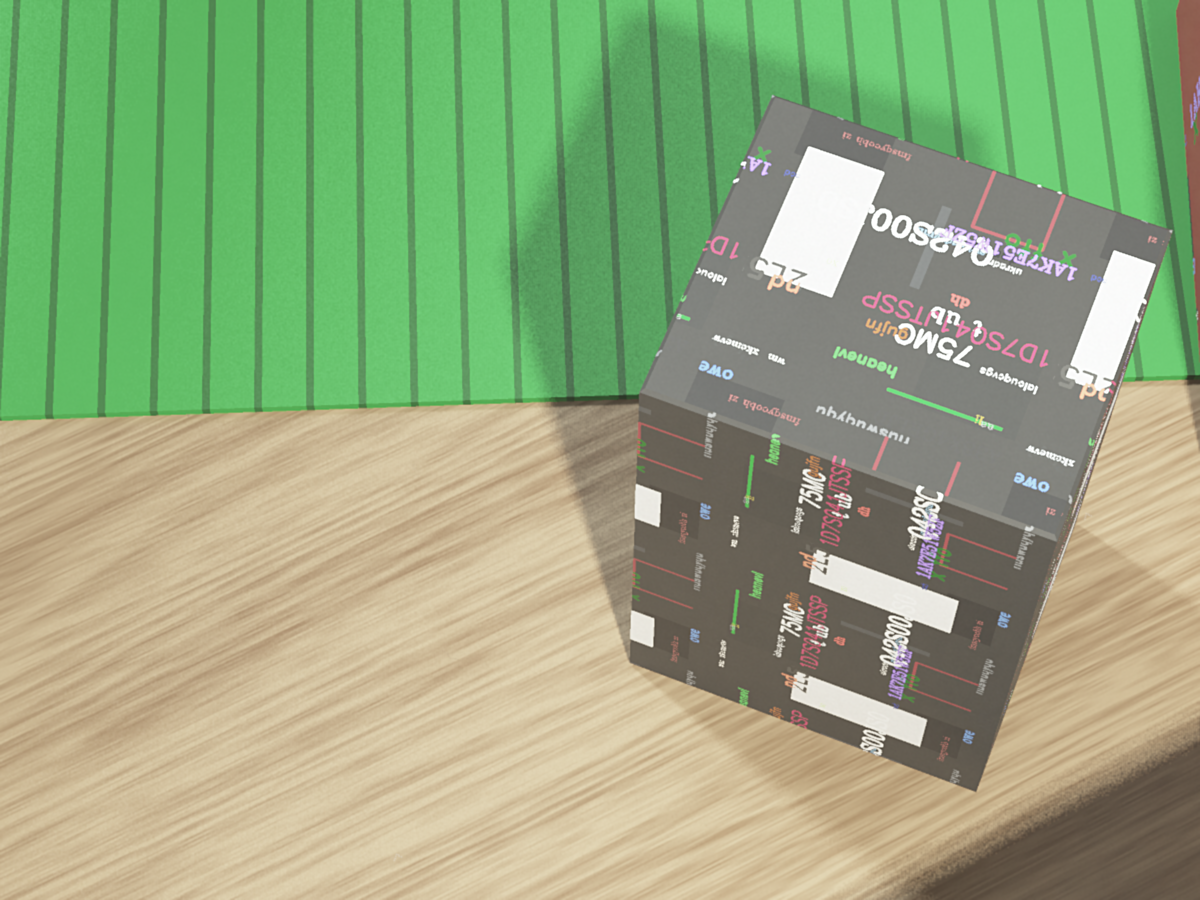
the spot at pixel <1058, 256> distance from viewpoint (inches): 22.7
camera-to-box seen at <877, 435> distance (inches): 22.1
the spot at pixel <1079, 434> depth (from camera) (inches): 22.1
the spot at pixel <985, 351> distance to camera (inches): 22.4
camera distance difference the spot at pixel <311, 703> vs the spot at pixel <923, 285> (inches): 3.9
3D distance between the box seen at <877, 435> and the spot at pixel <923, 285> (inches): 1.3
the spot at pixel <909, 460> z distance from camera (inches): 22.0
